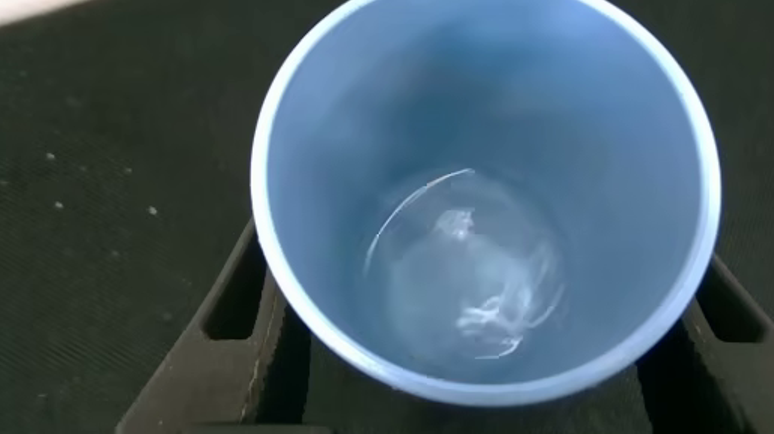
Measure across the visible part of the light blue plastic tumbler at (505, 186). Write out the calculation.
Physical size ≈ 7.2 cm
Edge pixels: (251, 186), (719, 186)
Size in the image = 719 − 251 = 468 px
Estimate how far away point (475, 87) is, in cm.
11.0
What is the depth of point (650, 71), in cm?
8.3
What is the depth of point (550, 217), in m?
0.124
